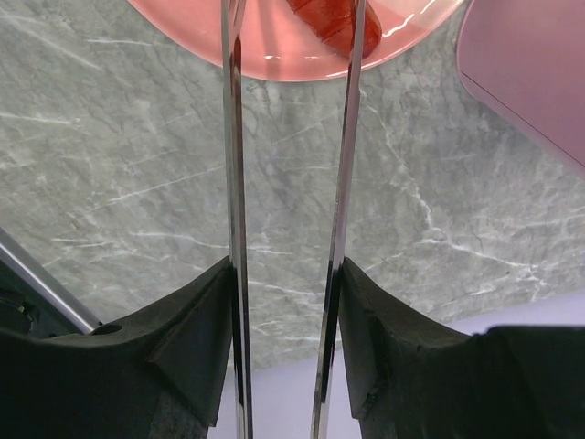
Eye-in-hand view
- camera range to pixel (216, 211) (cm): 27.4
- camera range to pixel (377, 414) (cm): 6.7
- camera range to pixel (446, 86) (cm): 23.7
